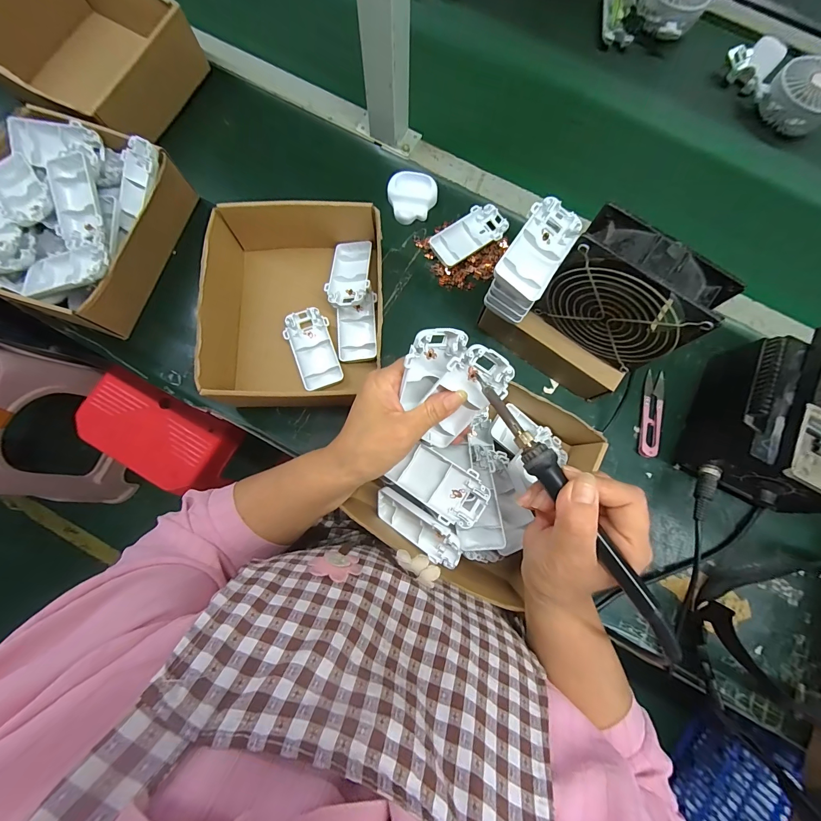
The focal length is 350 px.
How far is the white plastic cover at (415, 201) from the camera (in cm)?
44.9
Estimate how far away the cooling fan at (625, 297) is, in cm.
31.4
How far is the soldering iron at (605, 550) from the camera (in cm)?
23.4
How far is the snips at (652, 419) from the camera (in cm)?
40.8
